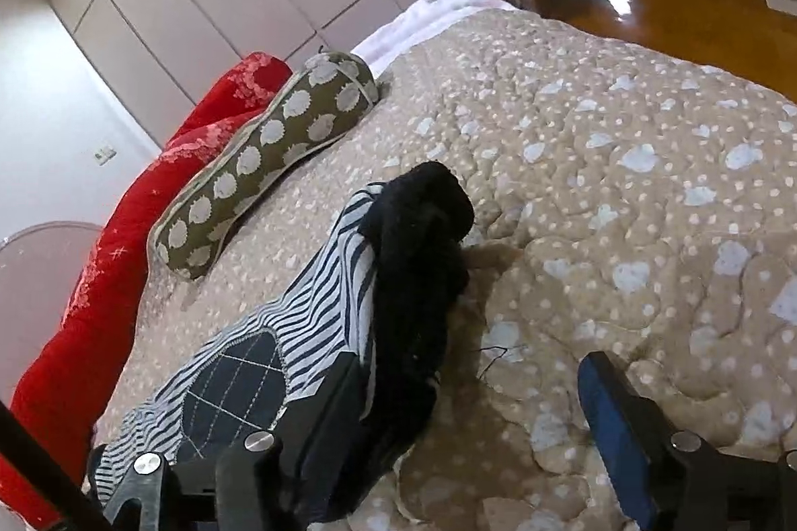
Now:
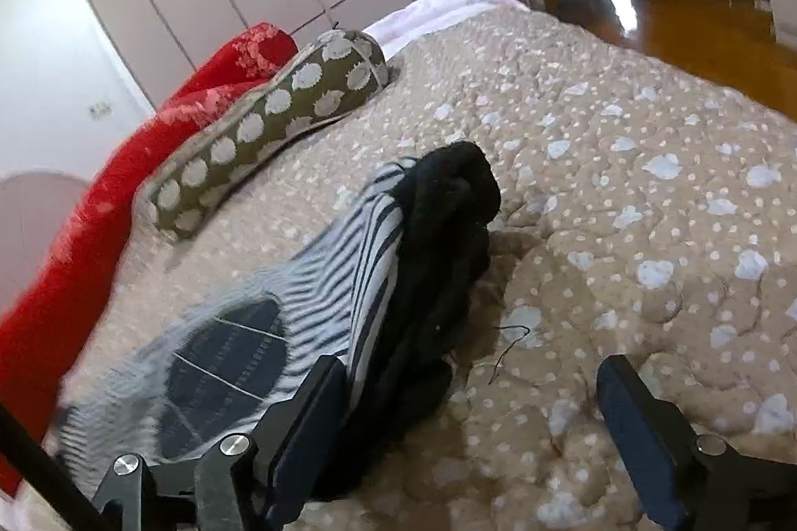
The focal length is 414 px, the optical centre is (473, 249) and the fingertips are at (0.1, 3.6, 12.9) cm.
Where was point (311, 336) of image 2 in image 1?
[306, 365]
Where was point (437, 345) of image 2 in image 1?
[419, 370]
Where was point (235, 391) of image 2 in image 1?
[243, 424]
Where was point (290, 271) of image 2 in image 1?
[284, 304]
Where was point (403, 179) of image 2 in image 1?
[370, 207]
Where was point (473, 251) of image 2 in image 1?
[447, 272]
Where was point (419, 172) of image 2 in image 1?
[384, 200]
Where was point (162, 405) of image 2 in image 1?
[181, 441]
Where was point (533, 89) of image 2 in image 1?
[509, 93]
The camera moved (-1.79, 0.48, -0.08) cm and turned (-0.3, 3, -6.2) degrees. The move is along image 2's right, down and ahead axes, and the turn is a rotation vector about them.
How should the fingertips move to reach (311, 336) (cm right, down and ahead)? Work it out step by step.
Match in image 1: (306, 365)
Lens distortion: too large to triangulate
Estimated depth ≈ 15.1 cm
Right of the camera ≈ -6.3 cm
Down from the camera ≈ 3.4 cm
From the fingertips = (right, down, depth) − fingertips = (-6.3, 3.4, 15.1) − (0.1, 3.6, 12.9) = (-6.4, -0.2, 2.2) cm
Between the fingers? no
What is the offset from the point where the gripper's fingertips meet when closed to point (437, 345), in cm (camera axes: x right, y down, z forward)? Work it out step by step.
Match in image 1: (419, 370)
Lens distortion: small
With the camera's turn undone = (419, 370) rotated by (0.3, -3, 6.2) degrees = (384, 361)
Parallax in x = 384 − 437 = -53 px
Pixels from centre = 384 − 473 = -89 px
Depth = (focal length × move right − pixels from centre × move ahead) ÷ parallax = (414 × (-1.79) − (-89) × (-0.08)) ÷ (-53) = (-741.06 − 7.12) ÷ (-53) = -748.18 ÷ (-53) = 14.1 cm
Right of the camera = (x − centre x) × depth ÷ focal length = (437 − 473) × 14.1 ÷ 414 = -1.2 cm
Down from the camera = (y − centre y) × depth ÷ focal length = (345 − 249) × 14.1 ÷ 414 = 3.3 cm
From the fingertips = (right, down, depth) − fingertips = (-1.2, 3.3, 14.1) − (0.1, 3.6, 12.9) = (-1.3, -0.3, 1.2) cm
Between the fingers? maybe
